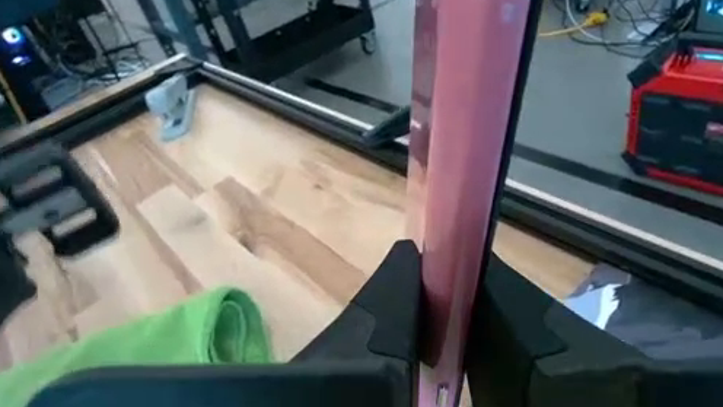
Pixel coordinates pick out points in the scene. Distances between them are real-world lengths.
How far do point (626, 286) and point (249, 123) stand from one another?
46.2 centimetres

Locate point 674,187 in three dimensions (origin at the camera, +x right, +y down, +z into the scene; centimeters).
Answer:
(100.1, -5.0, 144.6)

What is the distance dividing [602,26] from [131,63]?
127.85 inches

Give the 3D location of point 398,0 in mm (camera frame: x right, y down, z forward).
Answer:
(291, -1568, 3614)

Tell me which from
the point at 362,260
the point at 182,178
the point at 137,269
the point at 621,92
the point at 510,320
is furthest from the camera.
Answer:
the point at 621,92

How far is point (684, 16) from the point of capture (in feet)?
7.65

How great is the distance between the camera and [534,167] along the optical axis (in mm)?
1720

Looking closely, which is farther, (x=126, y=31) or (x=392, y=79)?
(x=126, y=31)

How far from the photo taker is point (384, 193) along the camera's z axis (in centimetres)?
41.9

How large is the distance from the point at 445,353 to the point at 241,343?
0.879 ft

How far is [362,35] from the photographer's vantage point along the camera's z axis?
10.076ft

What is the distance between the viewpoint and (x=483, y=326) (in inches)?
3.06

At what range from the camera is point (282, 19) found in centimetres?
320.3

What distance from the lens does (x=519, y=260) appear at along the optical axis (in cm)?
32.3

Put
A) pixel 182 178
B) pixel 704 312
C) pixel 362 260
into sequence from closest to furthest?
pixel 704 312, pixel 362 260, pixel 182 178

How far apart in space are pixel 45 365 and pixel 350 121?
0.32m

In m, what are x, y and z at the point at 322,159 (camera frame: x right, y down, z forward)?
(-0.038, -0.045, 0.488)

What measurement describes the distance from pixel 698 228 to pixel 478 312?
60.84 inches

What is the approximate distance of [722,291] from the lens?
0.25 meters

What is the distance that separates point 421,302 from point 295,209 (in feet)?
1.19

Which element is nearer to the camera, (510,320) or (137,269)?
(510,320)

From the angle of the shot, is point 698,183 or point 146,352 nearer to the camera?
point 146,352

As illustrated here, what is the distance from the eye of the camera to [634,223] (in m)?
1.38
